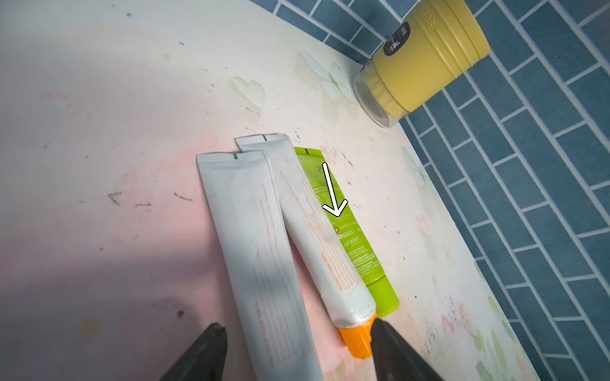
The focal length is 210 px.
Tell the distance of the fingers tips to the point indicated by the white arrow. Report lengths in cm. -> approximately 10.3 cm
